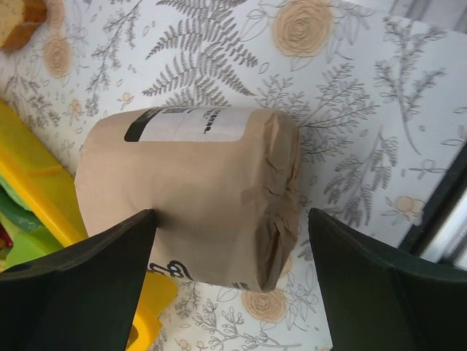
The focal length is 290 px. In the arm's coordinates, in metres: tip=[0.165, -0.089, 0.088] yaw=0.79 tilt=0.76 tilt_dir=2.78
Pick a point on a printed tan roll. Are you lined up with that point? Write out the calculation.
Printed tan roll: at (214, 170)
Going straight down, the gripper lands at: (231, 215)
Error right in the image ≈ -0.001 m
Error up in the image ≈ 0.027 m
Image right, in the arm's axes = (cos(yaw), sin(yaw)) = (cos(0.79), sin(0.79)) = (0.704, 0.710)
Image up, in the arm's axes = (-sin(yaw), cos(yaw)) = (-0.710, 0.704)
Move = error right × image right + error up × image up = -0.001 × (0.704, 0.710) + 0.027 × (-0.710, 0.704) = (-0.020, 0.018) m
Target = tip + move = (0.165, -0.089) + (-0.020, 0.018) = (0.145, -0.071) m
Distance to move = √((-0.020)² + 0.018²) = 0.027 m
Lined up (within 0.02 m)? 0.027 ≥ 0.02, so no
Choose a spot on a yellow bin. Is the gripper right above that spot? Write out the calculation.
Yellow bin: at (33, 172)
Going straight down, the gripper lands at: (231, 215)
Error right in the image ≈ -0.209 m
Error up in the image ≈ 0.004 m
Image right, in the arm's axes = (cos(yaw), sin(yaw)) = (cos(0.79), sin(0.79)) = (0.704, 0.710)
Image up, in the arm's axes = (-sin(yaw), cos(yaw)) = (-0.710, 0.704)
Move = error right × image right + error up × image up = -0.209 × (0.704, 0.710) + 0.004 × (-0.710, 0.704) = (-0.150, -0.146) m
Target = tip + move = (0.165, -0.089) + (-0.150, -0.146) = (0.015, -0.235) m
Distance to move = √((-0.150)² + (-0.146)²) = 0.209 m
Lined up (within 0.02 m)? 0.209 ≥ 0.02, so no
